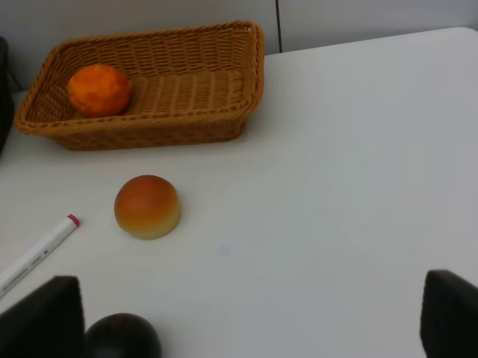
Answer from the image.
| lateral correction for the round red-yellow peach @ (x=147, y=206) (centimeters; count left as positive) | +9.1 |
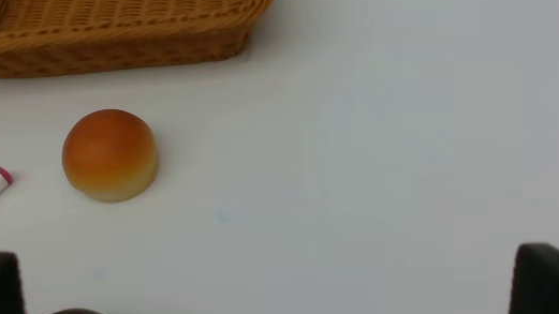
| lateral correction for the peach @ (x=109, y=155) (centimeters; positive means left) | +9.5 |
